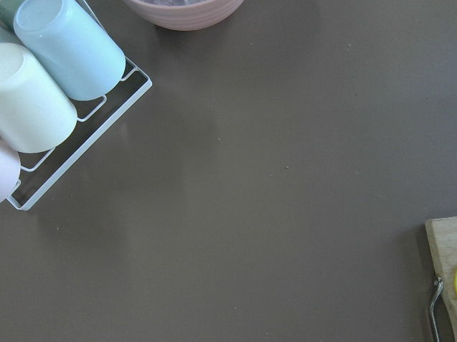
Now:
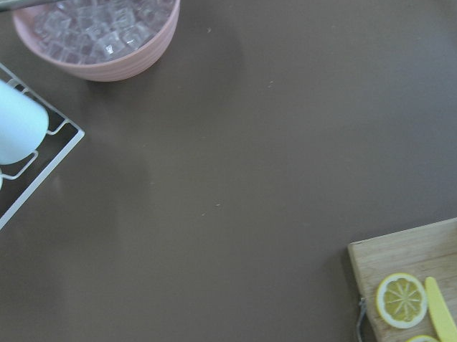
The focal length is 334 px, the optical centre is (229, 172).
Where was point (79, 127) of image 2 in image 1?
[148, 77]
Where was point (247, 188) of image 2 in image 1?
[319, 152]
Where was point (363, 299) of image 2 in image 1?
[440, 278]
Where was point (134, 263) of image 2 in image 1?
[197, 218]
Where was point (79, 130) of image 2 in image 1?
[148, 79]
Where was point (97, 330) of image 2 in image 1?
[156, 280]
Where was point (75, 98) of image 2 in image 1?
[145, 47]
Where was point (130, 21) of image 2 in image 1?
out of view
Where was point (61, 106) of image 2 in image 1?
[130, 53]
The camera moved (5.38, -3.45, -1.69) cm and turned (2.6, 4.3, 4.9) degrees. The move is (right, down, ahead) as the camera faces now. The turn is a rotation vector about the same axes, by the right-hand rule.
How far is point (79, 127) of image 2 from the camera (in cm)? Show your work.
Same point in image 1: (148, 77)
Lens distortion: small
With the camera's turn undone = (148, 77) rotated by (-2.6, -4.3, -4.9) degrees = (115, 100)
Disparity in x = 115 − 79 = 36 px
Pixels from centre = 115 − 229 = -114 px
Depth = (focal length × move right − pixels from centre × move ahead) ÷ disparity = (334 × 5.38 − (-114) × (-1.69)) ÷ 36 = (1796.92 − 192.66) ÷ 36 = 1604.26 ÷ 36 = 44.6 cm
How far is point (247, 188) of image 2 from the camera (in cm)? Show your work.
Same point in image 1: (319, 152)
Lens distortion: small
With the camera's turn undone = (319, 152) rotated by (-2.6, -4.3, -4.9) degrees = (291, 161)
Disparity in x = 291 − 247 = 44 px
Pixels from centre = 291 − 229 = 62 px
Depth = (focal length × move right − pixels from centre × move ahead) ÷ disparity = (334 × 5.38 − 62 × (-1.69)) ÷ 44 = (1796.92 − (-104.78)) ÷ 44 = 1901.7 ÷ 44 = 43.2 cm
